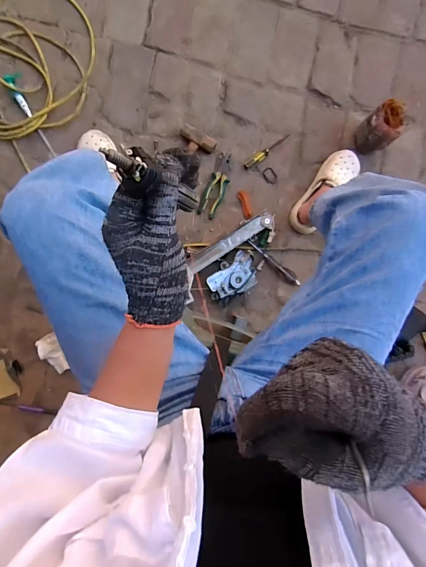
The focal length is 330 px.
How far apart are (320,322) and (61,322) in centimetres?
37.4

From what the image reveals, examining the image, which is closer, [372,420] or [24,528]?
[372,420]

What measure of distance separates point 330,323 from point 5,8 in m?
1.145

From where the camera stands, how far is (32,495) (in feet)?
0.869

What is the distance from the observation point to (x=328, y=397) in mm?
164

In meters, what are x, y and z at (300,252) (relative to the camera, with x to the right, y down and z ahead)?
(0.242, -0.087, 0.922)

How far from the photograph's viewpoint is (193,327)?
701 millimetres

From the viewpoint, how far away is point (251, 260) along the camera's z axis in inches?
35.30

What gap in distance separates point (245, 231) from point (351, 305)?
47.7 centimetres

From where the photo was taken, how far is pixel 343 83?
936 millimetres

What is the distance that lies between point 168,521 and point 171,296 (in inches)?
6.33

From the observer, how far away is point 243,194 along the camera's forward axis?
93.3 cm

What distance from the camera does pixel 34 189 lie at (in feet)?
1.486

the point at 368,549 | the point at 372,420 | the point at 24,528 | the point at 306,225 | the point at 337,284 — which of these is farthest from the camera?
the point at 306,225

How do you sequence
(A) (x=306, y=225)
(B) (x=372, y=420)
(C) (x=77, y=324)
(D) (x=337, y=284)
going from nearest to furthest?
1. (B) (x=372, y=420)
2. (C) (x=77, y=324)
3. (D) (x=337, y=284)
4. (A) (x=306, y=225)

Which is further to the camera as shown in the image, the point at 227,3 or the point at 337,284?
the point at 227,3

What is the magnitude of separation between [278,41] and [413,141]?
479 mm

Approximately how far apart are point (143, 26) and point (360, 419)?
111.9cm

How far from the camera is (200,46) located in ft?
3.072

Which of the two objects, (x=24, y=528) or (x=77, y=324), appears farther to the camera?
(x=77, y=324)

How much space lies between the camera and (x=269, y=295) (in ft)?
3.067

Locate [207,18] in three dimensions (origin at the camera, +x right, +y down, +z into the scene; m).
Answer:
(-0.017, -0.741, 0.930)

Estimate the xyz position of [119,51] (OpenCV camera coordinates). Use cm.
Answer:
(-25.5, -63.3, 90.9)
